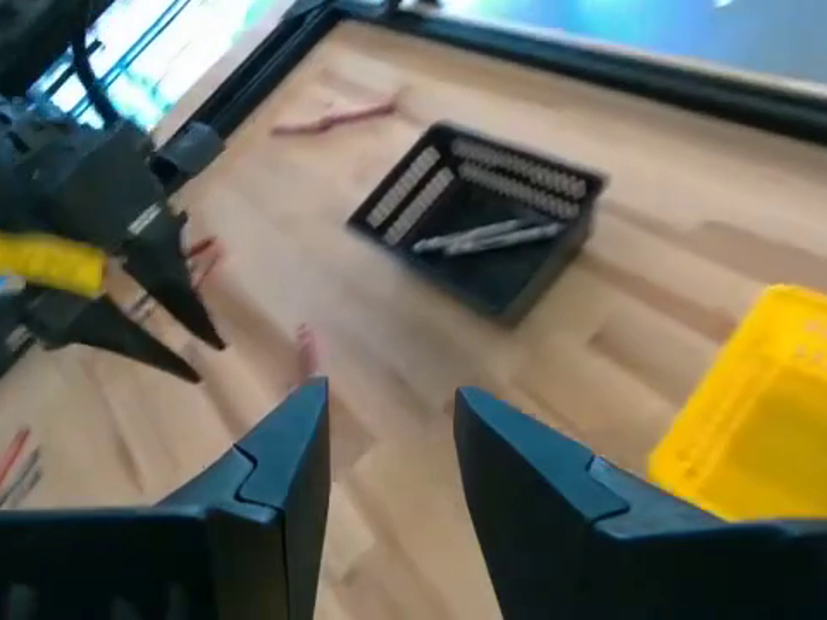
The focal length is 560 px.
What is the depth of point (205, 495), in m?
0.063
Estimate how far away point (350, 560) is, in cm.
35.8
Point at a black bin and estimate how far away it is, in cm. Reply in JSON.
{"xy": [481, 214], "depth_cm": 43.7}
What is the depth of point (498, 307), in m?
0.340
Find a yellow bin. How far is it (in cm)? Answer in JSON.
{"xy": [791, 414], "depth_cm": 27.9}
